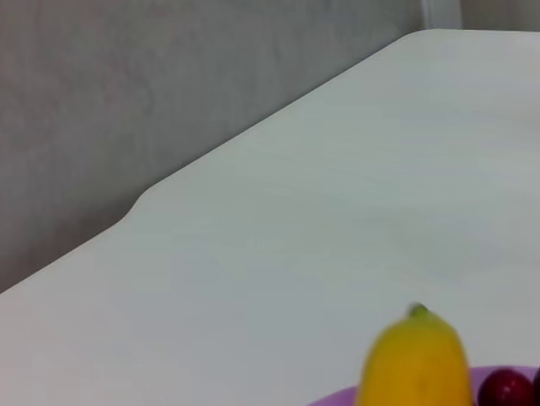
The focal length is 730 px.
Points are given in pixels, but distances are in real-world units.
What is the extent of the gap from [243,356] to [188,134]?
29.0 cm

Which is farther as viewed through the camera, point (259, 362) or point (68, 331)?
point (68, 331)

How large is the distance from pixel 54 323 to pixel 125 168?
0.569ft

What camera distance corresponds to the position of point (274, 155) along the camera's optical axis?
0.608m

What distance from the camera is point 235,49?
65.2 centimetres

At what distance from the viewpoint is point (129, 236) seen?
546 millimetres

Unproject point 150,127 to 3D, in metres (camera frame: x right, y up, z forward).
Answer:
(-0.101, 0.064, 0.609)

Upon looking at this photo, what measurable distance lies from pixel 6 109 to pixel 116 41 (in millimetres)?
104

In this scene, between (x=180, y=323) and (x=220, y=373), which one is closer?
(x=220, y=373)

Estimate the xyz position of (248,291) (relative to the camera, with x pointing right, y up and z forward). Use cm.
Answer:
(-1.3, -5.4, 44.5)

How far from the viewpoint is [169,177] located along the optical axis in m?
0.623

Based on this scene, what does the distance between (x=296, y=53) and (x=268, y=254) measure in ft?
0.954

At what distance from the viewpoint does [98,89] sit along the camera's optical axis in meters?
0.569

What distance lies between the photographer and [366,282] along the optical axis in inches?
16.73

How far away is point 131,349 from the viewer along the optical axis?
422mm

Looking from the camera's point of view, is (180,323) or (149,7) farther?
(149,7)

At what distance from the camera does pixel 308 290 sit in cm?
43.1
